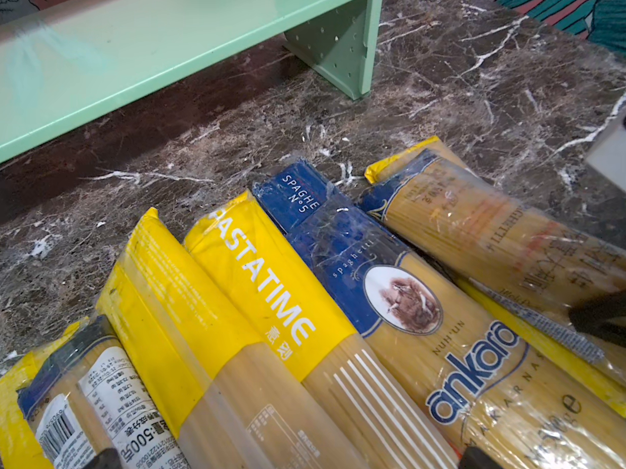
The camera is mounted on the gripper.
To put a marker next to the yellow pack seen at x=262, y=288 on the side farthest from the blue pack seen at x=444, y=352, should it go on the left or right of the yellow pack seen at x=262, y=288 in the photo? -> Left.
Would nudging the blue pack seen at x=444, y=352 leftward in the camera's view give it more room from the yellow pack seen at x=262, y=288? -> No.
